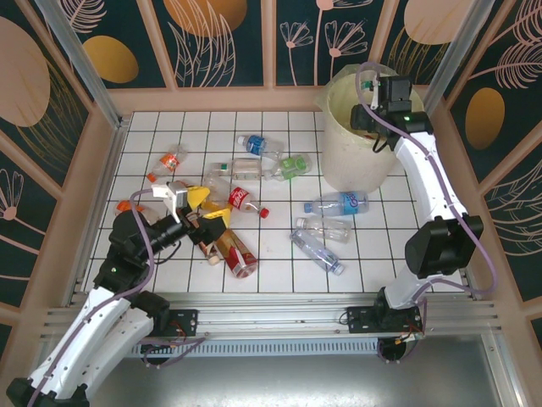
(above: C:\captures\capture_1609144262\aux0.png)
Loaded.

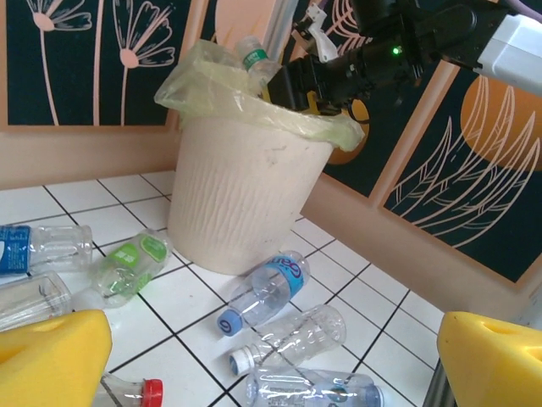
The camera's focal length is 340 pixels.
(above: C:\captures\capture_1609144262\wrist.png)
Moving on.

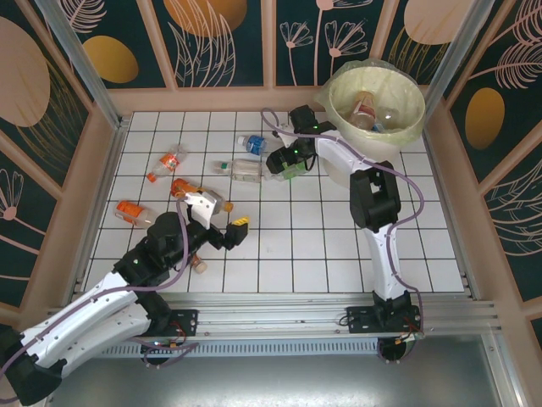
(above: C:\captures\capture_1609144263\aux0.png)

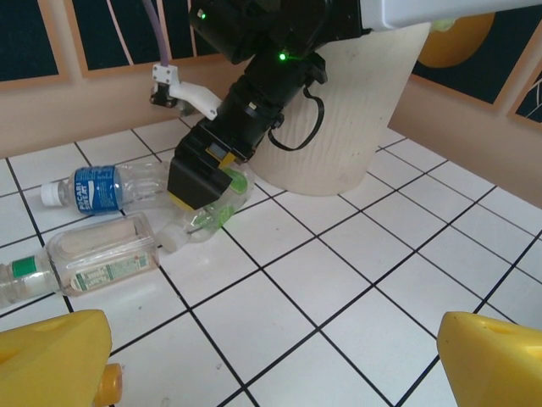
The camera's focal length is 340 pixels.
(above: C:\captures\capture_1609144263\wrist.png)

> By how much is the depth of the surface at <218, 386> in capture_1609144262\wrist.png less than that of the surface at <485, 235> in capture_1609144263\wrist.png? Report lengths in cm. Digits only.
11.5
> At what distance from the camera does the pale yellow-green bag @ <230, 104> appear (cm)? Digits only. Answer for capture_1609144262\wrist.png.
43.9
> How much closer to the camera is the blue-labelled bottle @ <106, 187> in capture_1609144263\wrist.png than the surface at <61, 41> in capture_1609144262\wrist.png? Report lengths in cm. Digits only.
11.1
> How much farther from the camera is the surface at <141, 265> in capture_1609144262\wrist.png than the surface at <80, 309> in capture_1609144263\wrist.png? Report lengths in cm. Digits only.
10.8
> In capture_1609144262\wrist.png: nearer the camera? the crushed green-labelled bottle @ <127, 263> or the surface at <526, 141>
crushed green-labelled bottle @ <127, 263>
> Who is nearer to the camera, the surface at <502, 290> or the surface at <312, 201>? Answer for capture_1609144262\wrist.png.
surface at <502, 290>
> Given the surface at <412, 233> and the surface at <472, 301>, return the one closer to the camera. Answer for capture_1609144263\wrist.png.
surface at <472, 301>
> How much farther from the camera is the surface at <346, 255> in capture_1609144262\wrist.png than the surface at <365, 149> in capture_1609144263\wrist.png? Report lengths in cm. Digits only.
30.1
